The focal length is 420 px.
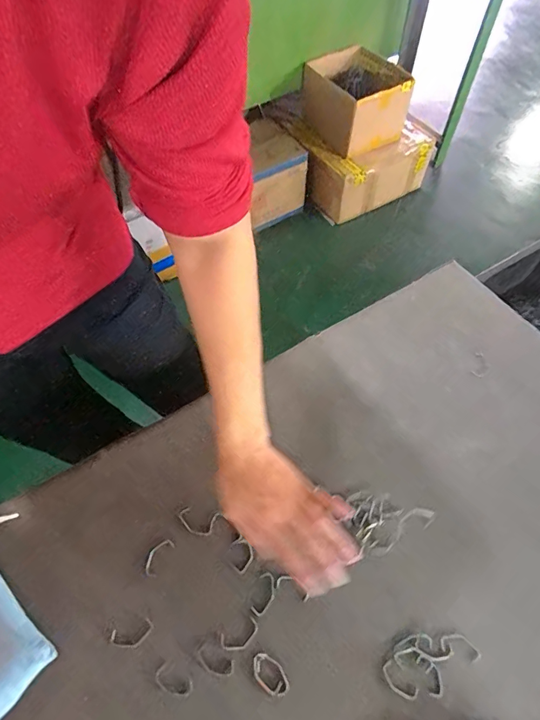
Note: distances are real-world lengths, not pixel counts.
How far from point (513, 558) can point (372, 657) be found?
0.171 metres

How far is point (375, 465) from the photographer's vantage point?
0.485 metres

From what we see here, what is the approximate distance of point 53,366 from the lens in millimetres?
589

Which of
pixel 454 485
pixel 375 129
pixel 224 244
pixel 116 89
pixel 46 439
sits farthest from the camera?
pixel 375 129

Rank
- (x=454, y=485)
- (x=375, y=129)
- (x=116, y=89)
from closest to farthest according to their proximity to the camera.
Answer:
1. (x=116, y=89)
2. (x=454, y=485)
3. (x=375, y=129)

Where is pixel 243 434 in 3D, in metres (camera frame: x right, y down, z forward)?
(-0.026, 0.073, 0.413)

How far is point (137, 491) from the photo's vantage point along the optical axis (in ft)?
1.562

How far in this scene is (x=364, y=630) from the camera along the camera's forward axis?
1.326 feet

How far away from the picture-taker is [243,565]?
0.433 m

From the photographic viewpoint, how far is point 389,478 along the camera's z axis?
476 mm

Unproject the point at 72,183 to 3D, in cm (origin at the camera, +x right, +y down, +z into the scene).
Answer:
(-17.2, -15.3, 36.7)

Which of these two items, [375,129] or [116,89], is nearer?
[116,89]

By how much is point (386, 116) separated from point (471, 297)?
1.146 metres

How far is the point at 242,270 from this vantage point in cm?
36.4

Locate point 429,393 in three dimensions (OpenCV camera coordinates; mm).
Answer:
(202, 42, 534)

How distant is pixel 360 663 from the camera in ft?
1.283

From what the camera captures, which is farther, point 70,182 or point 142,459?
point 142,459

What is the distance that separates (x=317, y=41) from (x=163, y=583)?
161.5cm

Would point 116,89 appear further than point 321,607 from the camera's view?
No

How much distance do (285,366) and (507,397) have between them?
27.7cm

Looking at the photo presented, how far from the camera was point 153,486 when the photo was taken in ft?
1.572

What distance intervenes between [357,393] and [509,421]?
181 millimetres

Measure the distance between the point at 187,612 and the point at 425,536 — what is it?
0.253 meters
